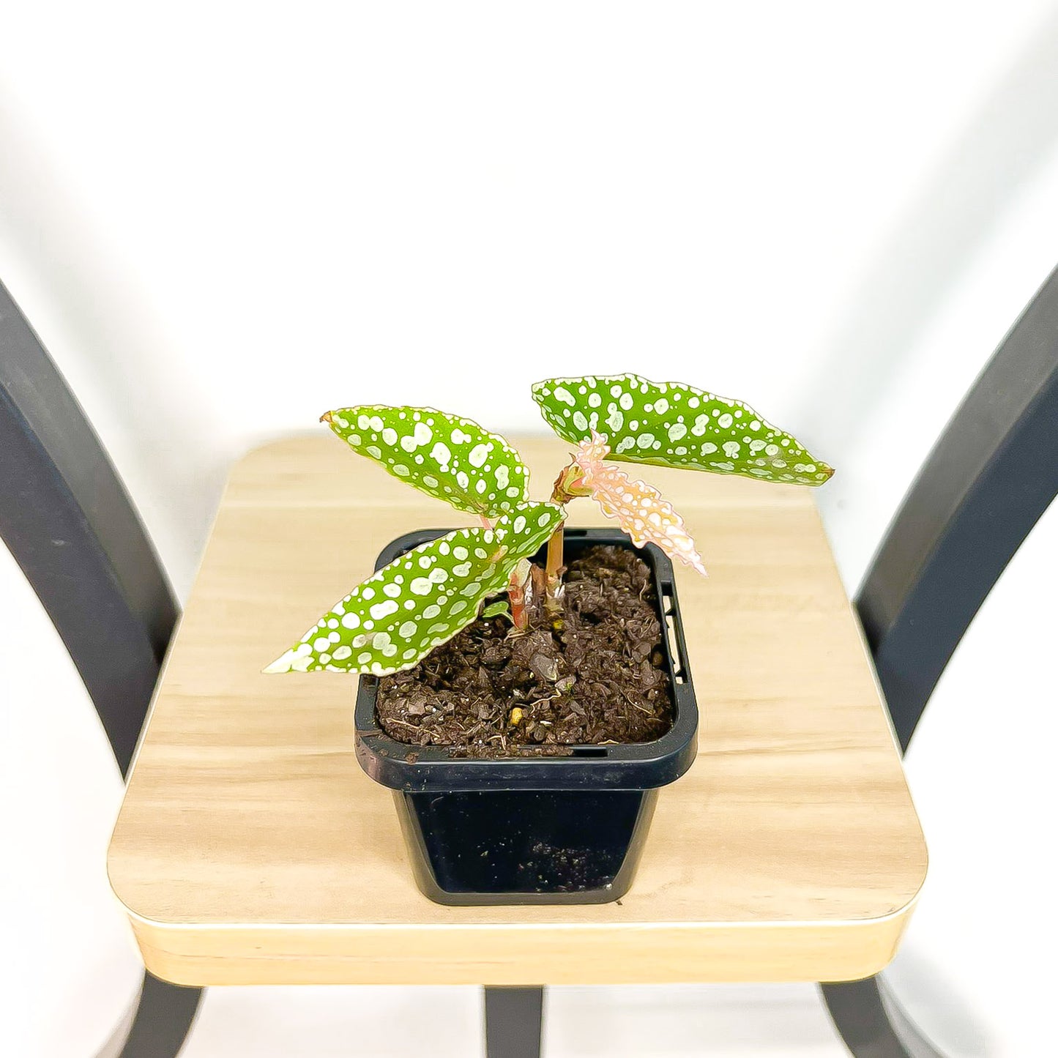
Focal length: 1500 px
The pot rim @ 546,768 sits 0.446 m from the camera.
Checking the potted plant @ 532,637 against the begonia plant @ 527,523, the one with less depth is the begonia plant.
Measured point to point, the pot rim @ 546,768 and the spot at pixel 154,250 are 0.316 m apart.
